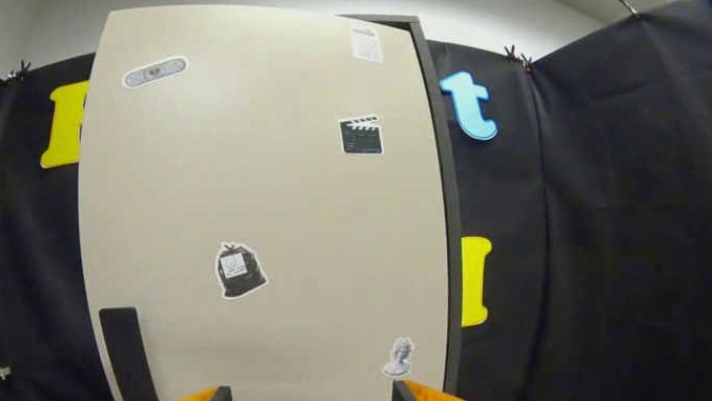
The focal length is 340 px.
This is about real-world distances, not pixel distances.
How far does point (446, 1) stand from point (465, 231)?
3.132ft

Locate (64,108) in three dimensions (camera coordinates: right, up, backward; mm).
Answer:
(-779, 333, -671)

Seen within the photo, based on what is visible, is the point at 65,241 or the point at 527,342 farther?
the point at 527,342

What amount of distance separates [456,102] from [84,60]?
112.2 centimetres

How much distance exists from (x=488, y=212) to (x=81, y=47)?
140.0 cm

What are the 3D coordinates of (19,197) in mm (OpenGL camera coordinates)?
(-897, 54, -601)

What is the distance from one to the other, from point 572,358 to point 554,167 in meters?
0.708

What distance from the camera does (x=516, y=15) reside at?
1.125 meters

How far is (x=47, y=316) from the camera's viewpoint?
58.3 centimetres

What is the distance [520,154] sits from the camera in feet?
3.348

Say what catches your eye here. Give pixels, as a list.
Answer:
- dark handle (128, 361)
- shoe cabinet (259, 272)

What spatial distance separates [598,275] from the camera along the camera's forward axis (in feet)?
2.693

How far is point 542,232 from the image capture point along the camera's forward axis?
1.019 metres

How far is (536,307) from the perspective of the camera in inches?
39.20

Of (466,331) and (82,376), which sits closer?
(82,376)

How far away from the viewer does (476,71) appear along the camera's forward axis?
3.360 ft

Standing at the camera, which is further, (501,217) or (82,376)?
(501,217)

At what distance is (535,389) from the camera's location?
0.943m
